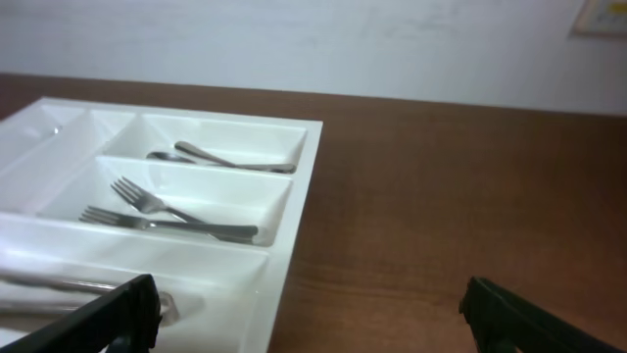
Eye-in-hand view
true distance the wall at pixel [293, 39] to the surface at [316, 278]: 441 millimeters
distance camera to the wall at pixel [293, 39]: 578 millimeters
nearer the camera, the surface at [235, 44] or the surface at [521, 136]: the surface at [521, 136]
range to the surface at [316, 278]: 311 millimeters
